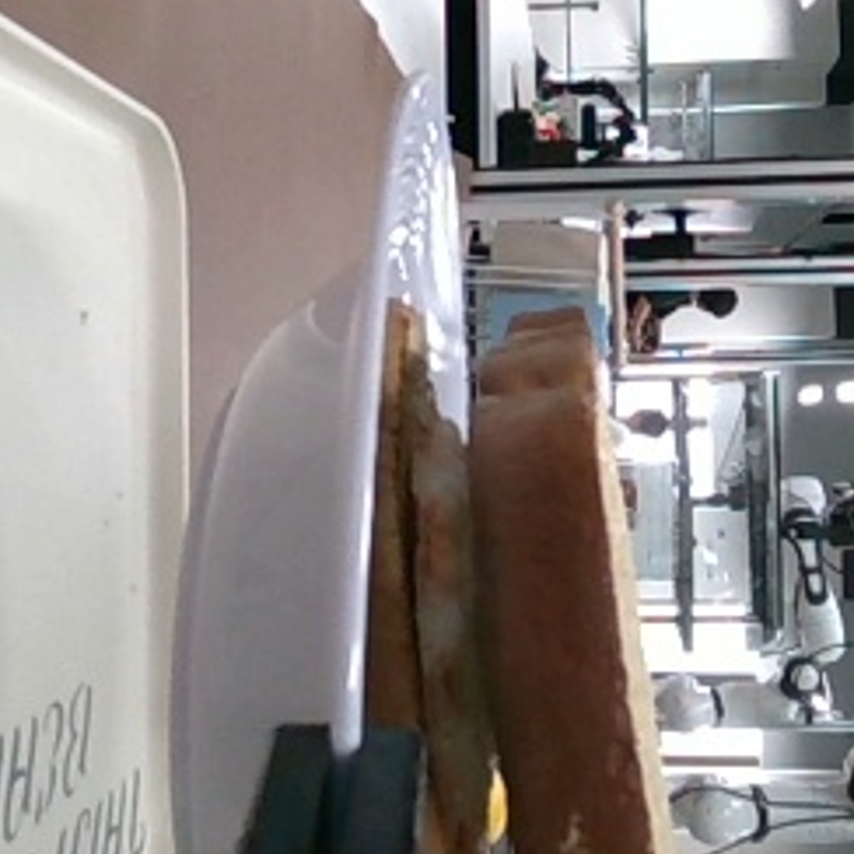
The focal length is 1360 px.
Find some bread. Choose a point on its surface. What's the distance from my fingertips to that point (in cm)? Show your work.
Where the fingertips would meet: at (342, 853), depth ≈ 16.4 cm
Bread: at (561, 624), depth ≈ 17.5 cm
Ahead = object depth - fingertip depth = 17.5 - 16.4 = 1.1 cm
Right of the fingertips ≈ 2.8 cm
Down from the fingertips ≈ -2.6 cm
Straight-line distance = √(ahead² + right² + down²) = √(1.1² + 2.8² + (-2.6)²) = 4.0 cm
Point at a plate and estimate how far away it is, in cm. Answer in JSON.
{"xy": [271, 607], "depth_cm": 16.3}
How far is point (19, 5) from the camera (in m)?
0.38
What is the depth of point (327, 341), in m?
0.19
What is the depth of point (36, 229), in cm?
37.7
